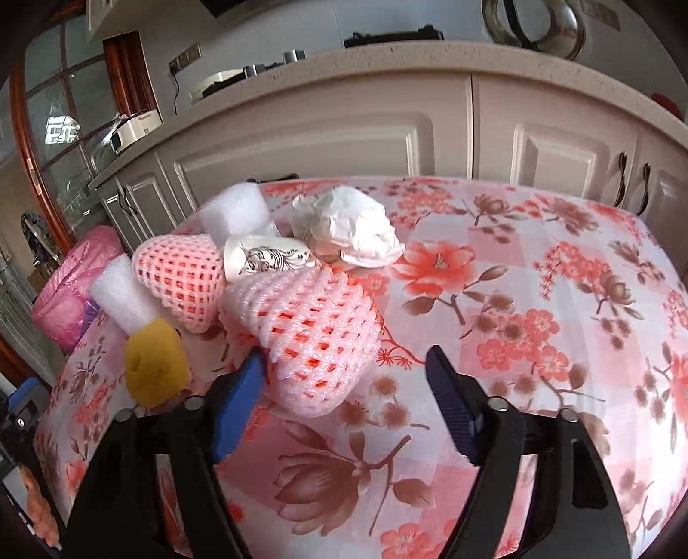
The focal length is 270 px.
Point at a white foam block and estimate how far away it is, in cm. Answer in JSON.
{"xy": [240, 210], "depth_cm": 27.0}
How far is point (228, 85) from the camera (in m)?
0.538
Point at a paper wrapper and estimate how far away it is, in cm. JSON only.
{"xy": [345, 228], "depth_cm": 17.8}
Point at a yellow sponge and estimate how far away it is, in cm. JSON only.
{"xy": [156, 367], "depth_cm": 14.8}
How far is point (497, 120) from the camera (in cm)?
27.3
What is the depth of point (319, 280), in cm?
12.8
